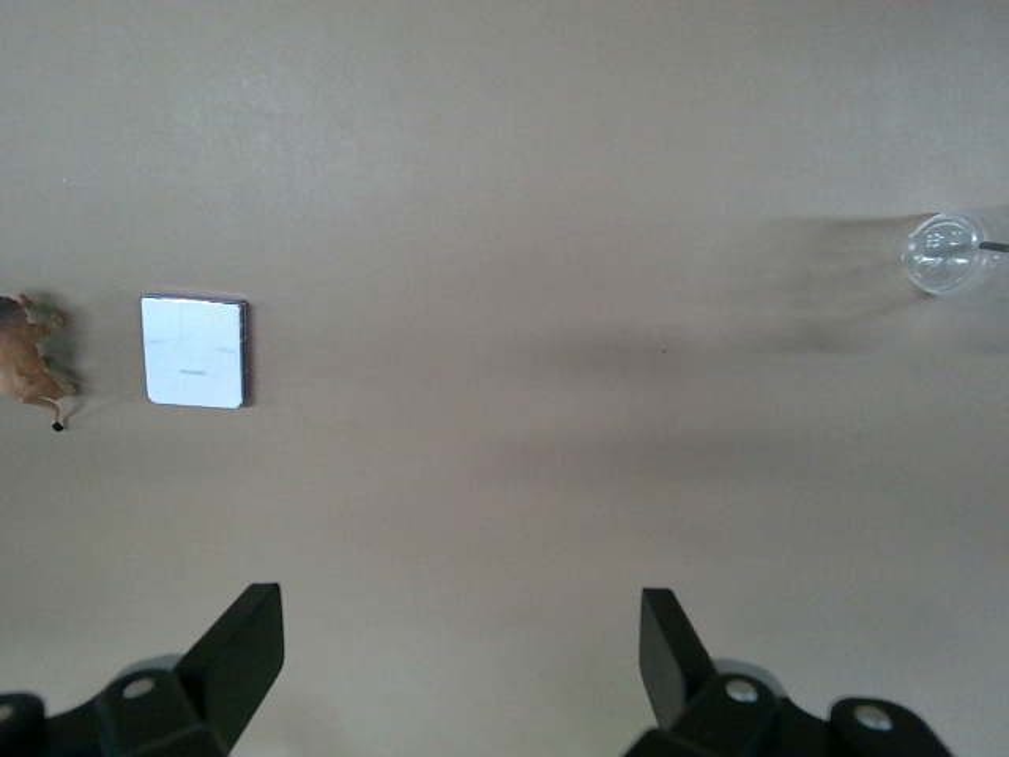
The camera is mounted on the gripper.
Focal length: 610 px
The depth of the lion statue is 46 centimetres.
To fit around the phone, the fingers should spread 8 centimetres.
